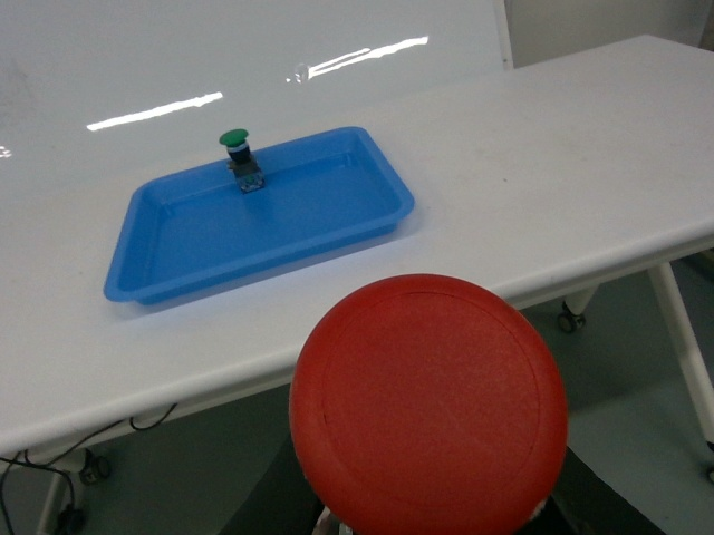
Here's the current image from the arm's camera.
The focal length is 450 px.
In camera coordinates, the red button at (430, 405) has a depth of 6.3 centimeters.
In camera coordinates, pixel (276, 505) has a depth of 6.4 centimeters.
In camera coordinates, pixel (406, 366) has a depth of 6.4 centimeters.
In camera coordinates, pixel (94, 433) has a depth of 39.4 centimeters.
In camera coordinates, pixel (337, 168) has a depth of 61.2 centimeters.
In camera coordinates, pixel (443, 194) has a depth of 52.7 centimeters.
